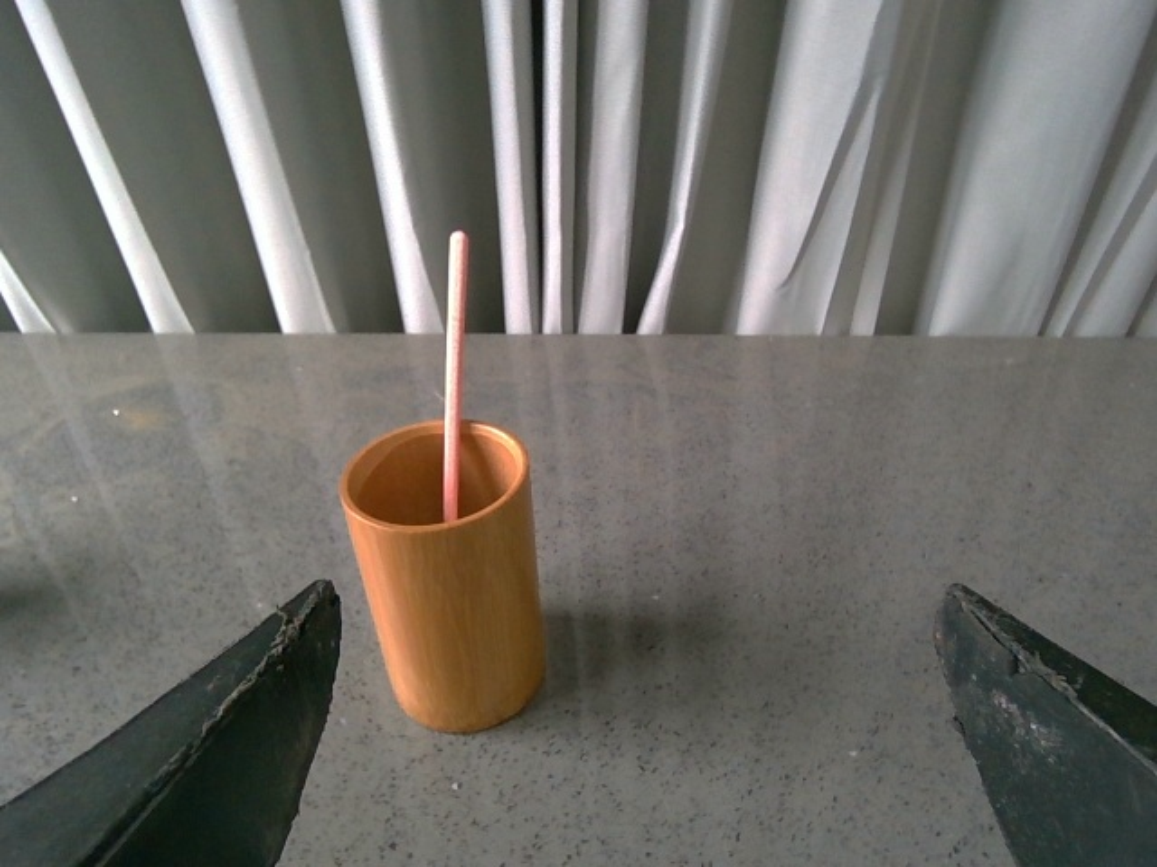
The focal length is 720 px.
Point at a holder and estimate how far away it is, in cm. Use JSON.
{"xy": [447, 598], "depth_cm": 29.5}
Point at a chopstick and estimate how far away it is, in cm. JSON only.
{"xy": [454, 371], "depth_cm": 33.4}
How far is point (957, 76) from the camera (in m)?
0.584
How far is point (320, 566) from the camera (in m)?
0.448
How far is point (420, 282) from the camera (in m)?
0.688
